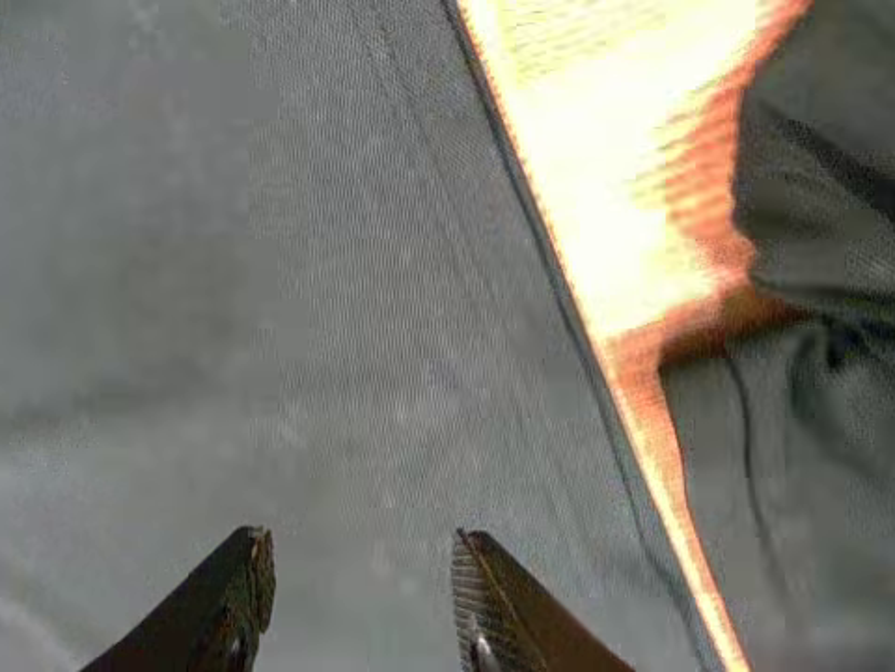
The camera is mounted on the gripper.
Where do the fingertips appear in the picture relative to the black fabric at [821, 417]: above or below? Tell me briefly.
The fingertips appear below the black fabric at [821, 417] in the picture.
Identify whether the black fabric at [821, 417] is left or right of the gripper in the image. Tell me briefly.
Hmm, right.
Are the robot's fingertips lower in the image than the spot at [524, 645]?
No.
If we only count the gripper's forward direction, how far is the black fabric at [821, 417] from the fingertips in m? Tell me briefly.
About 0.046 metres along the axis.
